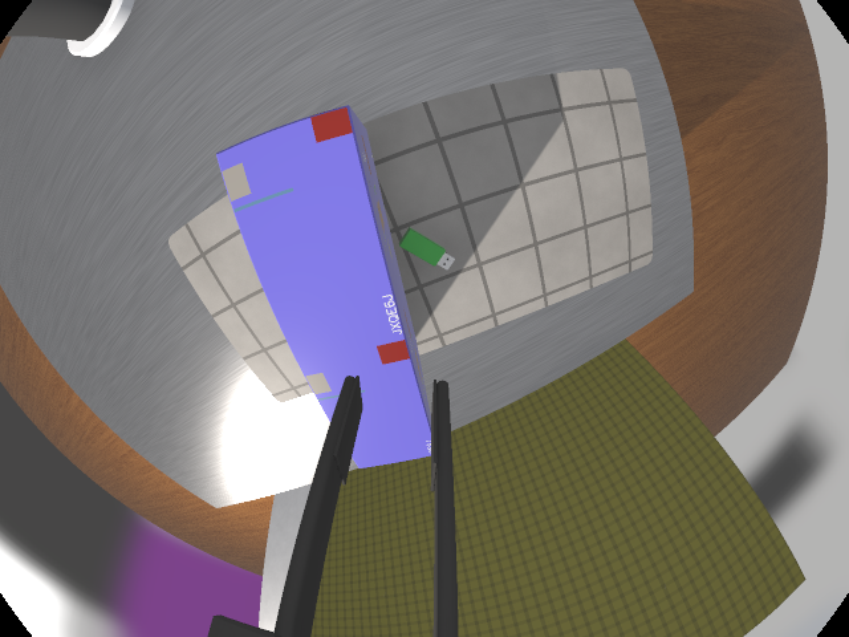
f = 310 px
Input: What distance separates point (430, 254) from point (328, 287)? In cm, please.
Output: 14.3 cm
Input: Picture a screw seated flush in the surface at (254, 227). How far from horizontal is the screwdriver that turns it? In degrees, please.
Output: 90 deg
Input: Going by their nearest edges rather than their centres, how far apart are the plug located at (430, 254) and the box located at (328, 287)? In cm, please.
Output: 0.5 cm
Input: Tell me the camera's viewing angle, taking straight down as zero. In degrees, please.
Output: 31 deg
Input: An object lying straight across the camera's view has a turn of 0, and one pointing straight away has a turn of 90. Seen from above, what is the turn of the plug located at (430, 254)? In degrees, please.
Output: 33 deg
